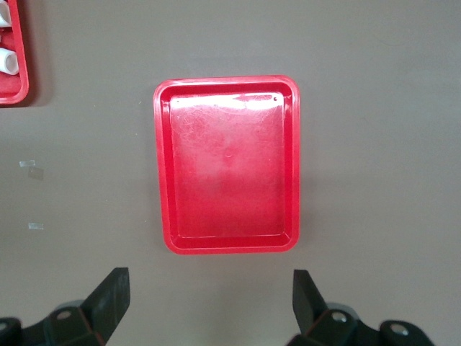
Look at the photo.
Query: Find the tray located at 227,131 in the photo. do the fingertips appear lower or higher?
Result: Lower
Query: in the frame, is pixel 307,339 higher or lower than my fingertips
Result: Lower
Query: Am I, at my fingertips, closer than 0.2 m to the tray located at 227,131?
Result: No
